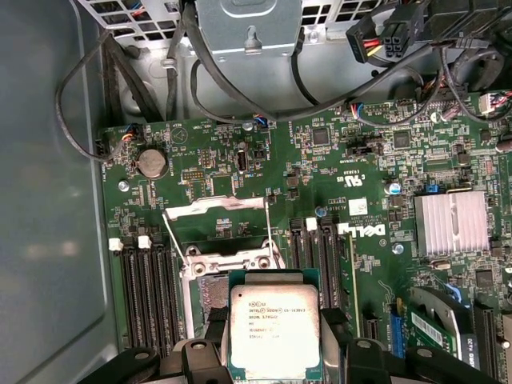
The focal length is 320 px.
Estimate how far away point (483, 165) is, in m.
0.227
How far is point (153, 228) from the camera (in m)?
0.231
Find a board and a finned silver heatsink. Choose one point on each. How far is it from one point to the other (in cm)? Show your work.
Board: at (306, 163), depth ≈ 22.9 cm
Finned silver heatsink: at (450, 219), depth ≈ 21.6 cm
Gap across the image ≈ 10.5 cm
Depth gap = 22.9 - 21.6 = 1.3 cm
Straight-line distance = √(gap across the image² + depth gap²) = √(10.5² + 1.3²) = 10.6 cm
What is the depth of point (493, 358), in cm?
22.5
